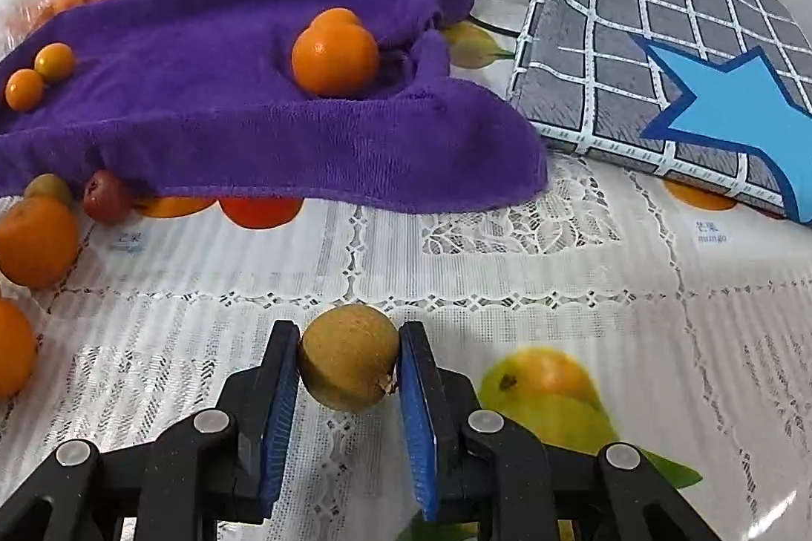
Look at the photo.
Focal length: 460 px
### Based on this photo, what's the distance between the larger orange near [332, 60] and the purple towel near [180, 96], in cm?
10.3

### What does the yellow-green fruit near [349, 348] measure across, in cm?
2.3

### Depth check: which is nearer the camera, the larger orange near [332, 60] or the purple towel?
larger orange

